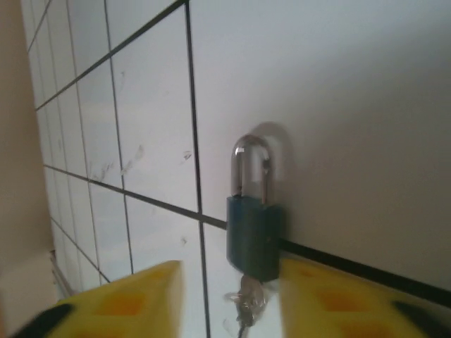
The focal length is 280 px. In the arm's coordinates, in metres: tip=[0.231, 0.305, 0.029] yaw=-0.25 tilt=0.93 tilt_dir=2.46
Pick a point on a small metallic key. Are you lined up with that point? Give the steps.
Small metallic key: pixel (245, 305)
Going straight down, the gripper lands at: (245, 268)
Offset right in the image ~ -0.009 m
Offset up in the image ~ -0.022 m
Image right, in the arm's axes = (cos(yaw), sin(yaw)) = (cos(-0.25), sin(-0.25)) = (0.969, -0.247)
Image up, in the arm's axes = (-sin(yaw), cos(yaw)) = (0.247, 0.969)
Move = offset right * image right + offset up * image up = -0.009 * (0.969, -0.247) + (-0.022) * (0.247, 0.969) = (-0.014, -0.019) m
Goal = tip + move = (0.231, 0.305) + (-0.014, -0.019) = (0.217, 0.286) m
Length of the move = sqrt((-0.014)**2 + (-0.019)**2) = 0.024 m
Lined up (within 0.02 m)? 0.024 >= 0.02, so no
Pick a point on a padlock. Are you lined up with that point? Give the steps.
Padlock: pixel (255, 232)
Going straight down, the gripper lands at: (245, 268)
Offset right in the image ~ 0.005 m
Offset up in the image ~ 0.014 m
Image right, in the arm's axes = (cos(yaw), sin(yaw)) = (cos(-0.25), sin(-0.25)) = (0.969, -0.247)
Image up, in the arm's axes = (-sin(yaw), cos(yaw)) = (0.247, 0.969)
Move = offset right * image right + offset up * image up = 0.005 * (0.969, -0.247) + 0.014 * (0.247, 0.969) = (0.008, 0.012) m
Goal = tip + move = (0.231, 0.305) + (0.008, 0.012) = (0.239, 0.317) m
Length of the move = sqrt(0.008**2 + 0.012**2) = 0.014 m
Lined up (within 0.02 m)? 0.014 < 0.02, so yes
